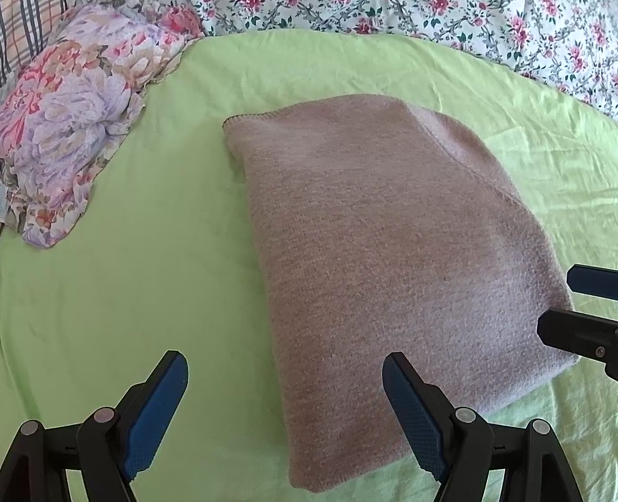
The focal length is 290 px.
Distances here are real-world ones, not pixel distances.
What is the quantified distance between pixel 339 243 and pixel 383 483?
0.525 feet

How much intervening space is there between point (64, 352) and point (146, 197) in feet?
0.584

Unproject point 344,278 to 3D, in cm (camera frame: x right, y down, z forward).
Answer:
(1.9, 1.5, 15.8)

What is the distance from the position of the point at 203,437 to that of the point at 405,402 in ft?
0.479

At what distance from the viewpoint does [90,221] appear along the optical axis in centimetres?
26.1

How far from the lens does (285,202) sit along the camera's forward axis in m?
0.188

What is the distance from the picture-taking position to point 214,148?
295 millimetres

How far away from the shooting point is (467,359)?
0.152m

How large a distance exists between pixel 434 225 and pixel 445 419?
0.134 meters

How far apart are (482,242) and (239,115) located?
10.39 inches

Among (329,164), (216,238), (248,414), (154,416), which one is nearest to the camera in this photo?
(154,416)

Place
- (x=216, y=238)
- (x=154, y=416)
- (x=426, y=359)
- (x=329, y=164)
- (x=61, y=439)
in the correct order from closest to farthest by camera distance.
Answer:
1. (x=61, y=439)
2. (x=154, y=416)
3. (x=426, y=359)
4. (x=329, y=164)
5. (x=216, y=238)

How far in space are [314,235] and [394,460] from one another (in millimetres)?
137

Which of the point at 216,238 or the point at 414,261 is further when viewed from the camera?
the point at 216,238

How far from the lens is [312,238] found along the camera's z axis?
16.9 cm

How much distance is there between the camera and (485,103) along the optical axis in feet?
1.036

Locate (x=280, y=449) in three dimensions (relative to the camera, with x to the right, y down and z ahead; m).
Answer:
(-0.016, 0.127, 0.158)

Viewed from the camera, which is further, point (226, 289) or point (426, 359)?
point (226, 289)

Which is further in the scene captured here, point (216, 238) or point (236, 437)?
point (216, 238)

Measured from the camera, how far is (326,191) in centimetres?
19.0

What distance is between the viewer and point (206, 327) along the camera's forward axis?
0.662 ft

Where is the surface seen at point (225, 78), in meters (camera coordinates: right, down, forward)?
(-0.108, -0.241, 0.343)

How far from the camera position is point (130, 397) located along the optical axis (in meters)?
0.071
